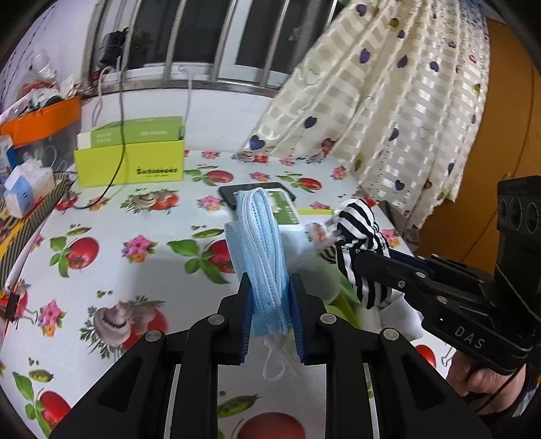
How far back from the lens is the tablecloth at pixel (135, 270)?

238 mm

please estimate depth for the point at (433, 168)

683 mm

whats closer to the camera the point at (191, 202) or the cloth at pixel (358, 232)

The cloth at pixel (358, 232)

